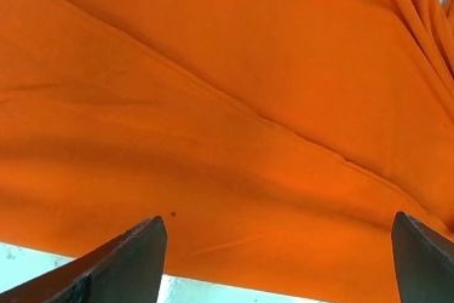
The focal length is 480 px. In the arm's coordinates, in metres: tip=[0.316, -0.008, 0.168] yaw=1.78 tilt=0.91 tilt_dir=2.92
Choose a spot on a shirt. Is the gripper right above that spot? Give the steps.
Shirt: pixel (190, 104)
Where the gripper would land: (156, 180)
Gap right in the image ≈ 0.021 m
Gap up in the image ≈ 0.046 m
Image right, in the arm's axes = (cos(yaw), sin(yaw)) = (cos(1.78), sin(1.78)) = (-0.208, 0.978)
Image up, in the arm's axes = (-sin(yaw), cos(yaw)) = (-0.978, -0.208)
Move = gap right × image right + gap up × image up = 0.021 × (-0.208, 0.978) + 0.046 × (-0.978, -0.208) = (-0.049, 0.011) m
Goal = tip + move = (0.316, -0.008) + (-0.049, 0.011) = (0.267, 0.003) m
Distance to move = √((-0.049)² + 0.011²) = 0.050 m
Lined up (within 0.02 m)? 0.050 ≥ 0.02, so no
